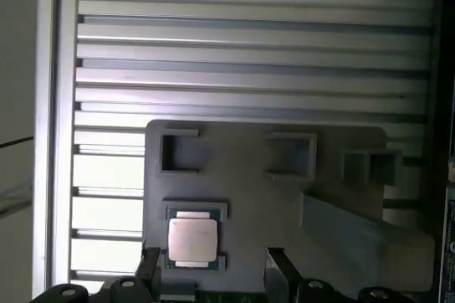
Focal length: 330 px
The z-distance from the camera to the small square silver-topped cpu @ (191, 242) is 28.6 cm.
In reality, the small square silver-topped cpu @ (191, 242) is 4.2 cm wide.
